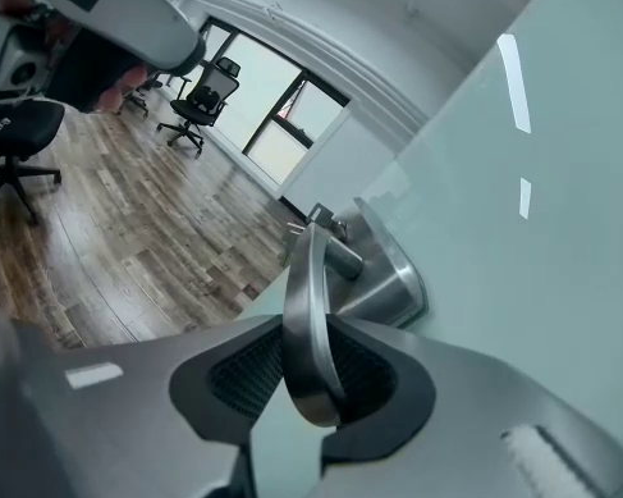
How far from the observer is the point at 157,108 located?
6.360 ft

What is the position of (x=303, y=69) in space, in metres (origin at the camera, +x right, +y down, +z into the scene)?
(-0.092, -2.507, 2.034)

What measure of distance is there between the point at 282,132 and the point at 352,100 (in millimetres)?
1100

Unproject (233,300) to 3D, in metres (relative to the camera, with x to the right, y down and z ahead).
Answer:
(-0.507, 0.345, 1.214)

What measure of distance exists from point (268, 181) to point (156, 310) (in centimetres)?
222.4

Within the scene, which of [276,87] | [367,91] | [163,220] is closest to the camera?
[163,220]

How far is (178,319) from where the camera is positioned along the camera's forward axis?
0.89m

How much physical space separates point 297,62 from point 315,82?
41.2 cm

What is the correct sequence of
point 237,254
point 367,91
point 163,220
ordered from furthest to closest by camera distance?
1. point 367,91
2. point 237,254
3. point 163,220

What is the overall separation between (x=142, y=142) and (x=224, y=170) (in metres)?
1.01

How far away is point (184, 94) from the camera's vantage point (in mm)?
2237

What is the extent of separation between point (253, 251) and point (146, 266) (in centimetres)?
86.5

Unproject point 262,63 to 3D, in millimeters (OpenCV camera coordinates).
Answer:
(-738, -2803, 2093)

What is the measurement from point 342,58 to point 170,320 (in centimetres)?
301.9

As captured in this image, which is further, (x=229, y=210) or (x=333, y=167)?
(x=333, y=167)

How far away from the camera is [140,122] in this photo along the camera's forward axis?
150.7 centimetres

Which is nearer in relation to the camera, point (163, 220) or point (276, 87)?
point (163, 220)

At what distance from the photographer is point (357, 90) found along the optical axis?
1863mm

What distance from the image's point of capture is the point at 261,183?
8.505 ft

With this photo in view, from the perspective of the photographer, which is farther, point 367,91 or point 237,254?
point 367,91

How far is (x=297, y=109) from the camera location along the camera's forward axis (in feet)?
7.61

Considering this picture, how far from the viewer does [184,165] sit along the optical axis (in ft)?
5.52

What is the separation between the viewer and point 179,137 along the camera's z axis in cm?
190.6
